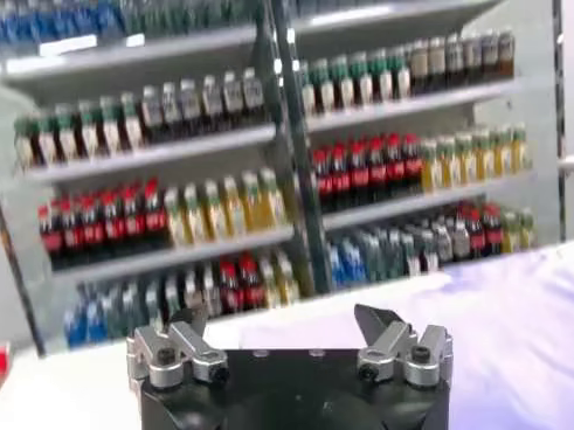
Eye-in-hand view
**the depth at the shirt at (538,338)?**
16 in.

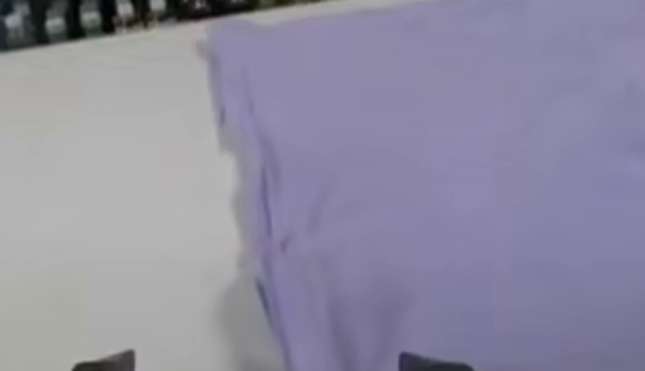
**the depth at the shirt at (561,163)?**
16 in.

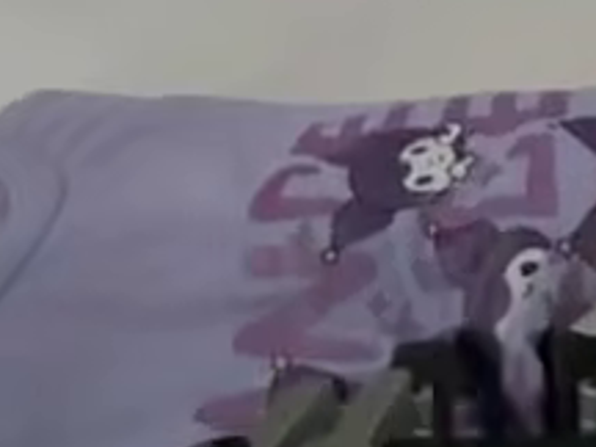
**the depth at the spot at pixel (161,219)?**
13 in.

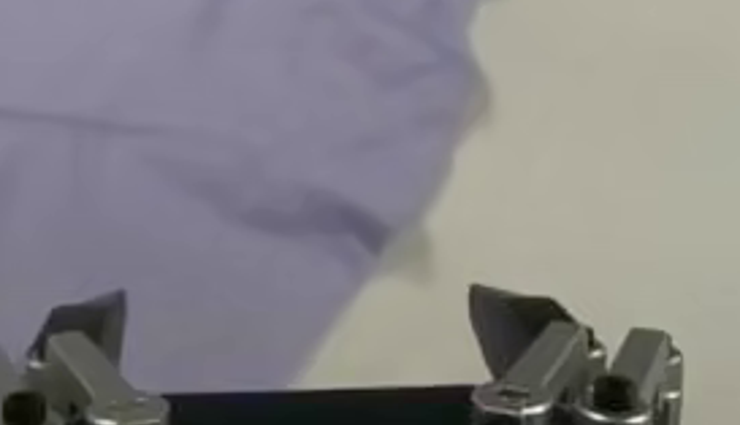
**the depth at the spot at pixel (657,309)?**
13 in.

